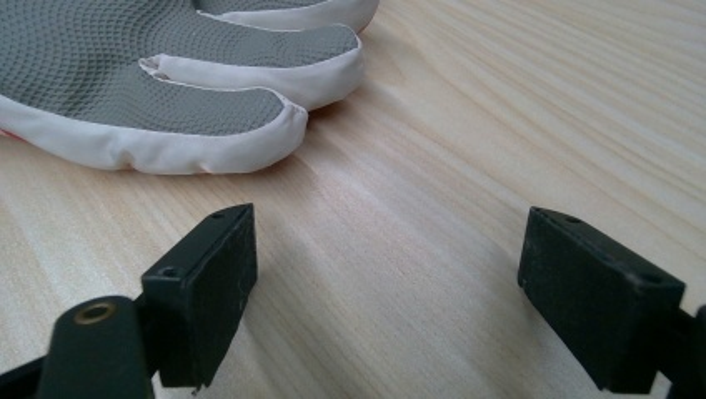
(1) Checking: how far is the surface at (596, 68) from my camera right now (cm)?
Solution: 14.9
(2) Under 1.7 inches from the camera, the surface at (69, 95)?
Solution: No.
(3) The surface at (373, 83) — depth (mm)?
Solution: 144
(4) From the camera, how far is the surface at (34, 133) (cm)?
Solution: 10.6
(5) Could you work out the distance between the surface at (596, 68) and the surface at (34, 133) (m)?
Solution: 0.203
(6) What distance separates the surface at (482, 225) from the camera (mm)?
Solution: 114
